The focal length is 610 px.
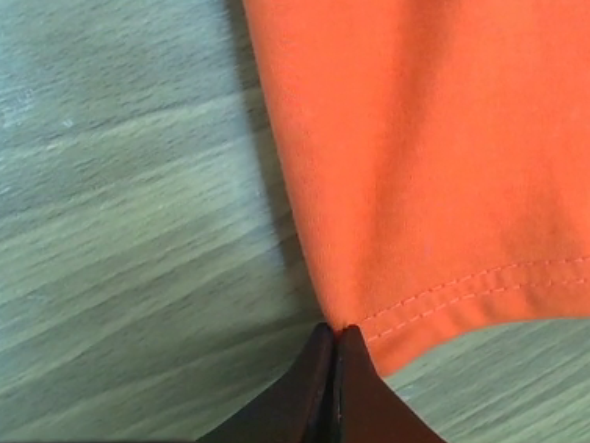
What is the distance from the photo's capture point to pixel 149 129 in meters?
0.13

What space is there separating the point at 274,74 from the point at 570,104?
74 millimetres

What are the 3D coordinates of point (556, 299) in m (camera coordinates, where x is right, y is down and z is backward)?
(0.073, 0.022, -0.162)

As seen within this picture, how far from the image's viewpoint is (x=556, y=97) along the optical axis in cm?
14.7

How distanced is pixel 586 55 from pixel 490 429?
0.374 ft

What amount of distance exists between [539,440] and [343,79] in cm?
13.8

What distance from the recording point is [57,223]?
0.439 feet

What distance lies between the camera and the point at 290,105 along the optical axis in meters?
0.13

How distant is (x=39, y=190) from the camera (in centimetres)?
13.1

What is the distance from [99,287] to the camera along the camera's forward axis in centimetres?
14.0

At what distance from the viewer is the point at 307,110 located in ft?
0.44

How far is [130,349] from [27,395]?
0.079 feet

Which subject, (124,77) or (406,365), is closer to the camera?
(124,77)

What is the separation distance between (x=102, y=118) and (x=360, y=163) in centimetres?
5.5

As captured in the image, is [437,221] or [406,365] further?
[406,365]

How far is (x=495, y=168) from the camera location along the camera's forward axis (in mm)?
148

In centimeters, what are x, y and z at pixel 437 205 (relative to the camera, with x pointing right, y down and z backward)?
(3.5, -0.4, -14.7)

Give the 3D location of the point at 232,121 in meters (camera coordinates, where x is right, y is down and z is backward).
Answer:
(-0.013, -0.022, -0.138)

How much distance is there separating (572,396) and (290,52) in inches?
5.70

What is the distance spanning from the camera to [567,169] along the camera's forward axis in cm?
15.1
